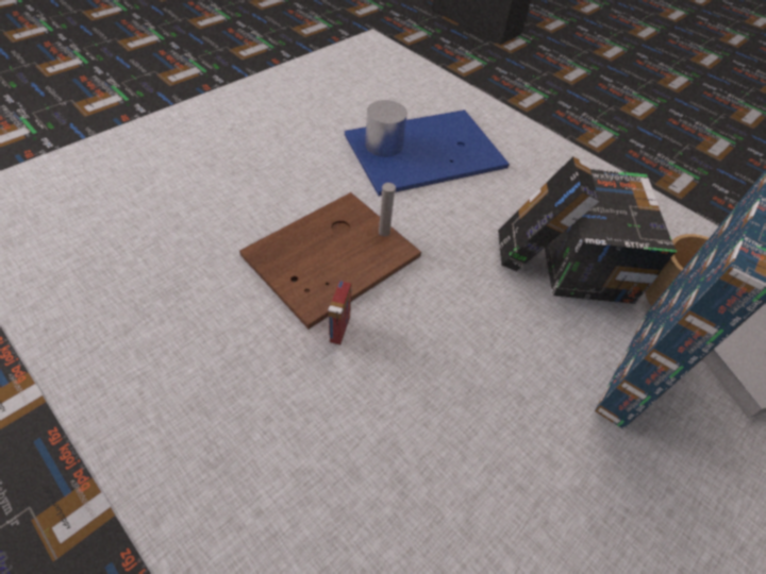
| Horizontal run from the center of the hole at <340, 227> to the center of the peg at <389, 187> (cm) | 5.2 cm |
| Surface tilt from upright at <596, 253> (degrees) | 0° |
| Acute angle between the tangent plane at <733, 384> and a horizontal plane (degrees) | 89° |
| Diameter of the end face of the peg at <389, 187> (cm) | 1.4 cm |
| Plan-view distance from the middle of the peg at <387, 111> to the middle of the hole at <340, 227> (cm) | 17.2 cm |
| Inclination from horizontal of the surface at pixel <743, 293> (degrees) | 90° |
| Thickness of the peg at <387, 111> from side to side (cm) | 5.3 cm |
